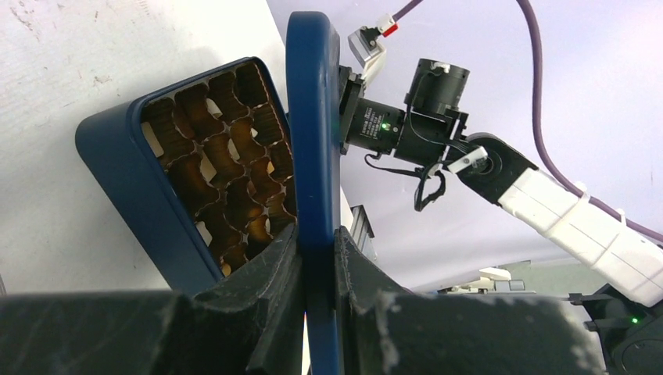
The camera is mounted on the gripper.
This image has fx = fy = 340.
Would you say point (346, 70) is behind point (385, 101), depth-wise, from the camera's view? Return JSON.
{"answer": false}
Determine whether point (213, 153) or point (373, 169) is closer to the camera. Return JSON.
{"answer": "point (213, 153)"}
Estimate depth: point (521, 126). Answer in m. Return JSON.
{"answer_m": 0.568}
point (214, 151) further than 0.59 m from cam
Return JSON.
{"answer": false}
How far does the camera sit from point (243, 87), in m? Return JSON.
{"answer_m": 0.333}
